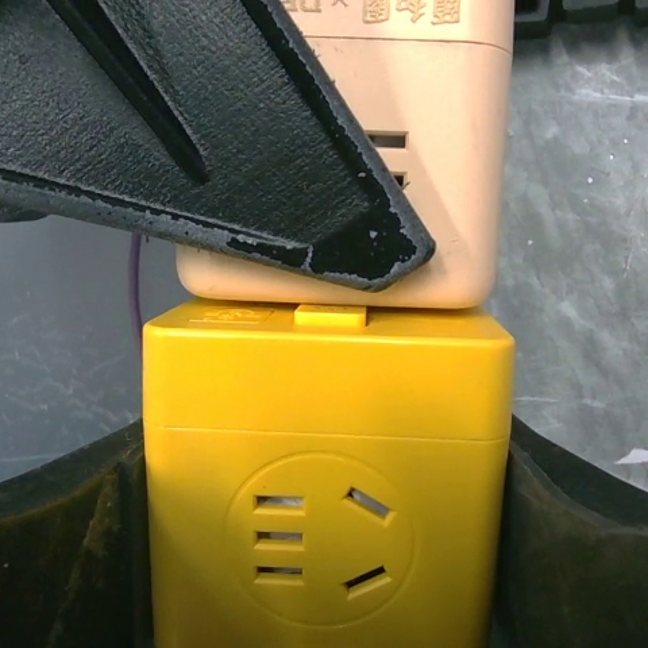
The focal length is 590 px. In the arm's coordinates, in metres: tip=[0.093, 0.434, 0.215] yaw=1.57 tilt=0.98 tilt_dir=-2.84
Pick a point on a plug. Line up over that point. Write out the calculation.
Plug: at (415, 54)
Where the gripper would land: (495, 368)
Error right in the image ≈ 0.037 m (measured parallel to the ground, though from here the point appears left of the landing spot)
Error up in the image ≈ 0.059 m
Image right, in the arm's axes = (cos(yaw), sin(yaw)) = (cos(1.57), sin(1.57)) = (0.001, 1.000)
Image up, in the arm's axes = (-sin(yaw), cos(yaw)) = (-1.000, 0.001)
Move = error right × image right + error up × image up = 0.037 × (0.001, 1.000) + 0.059 × (-1.000, 0.001) = (-0.059, 0.037) m
Goal = tip + move = (0.093, 0.434) + (-0.059, 0.037) = (0.034, 0.471) m
Length of the move = √((-0.059)² + 0.037²) = 0.070 m
Lined up to begin with (within 0.02 m)? 0.070 ≥ 0.02, so no
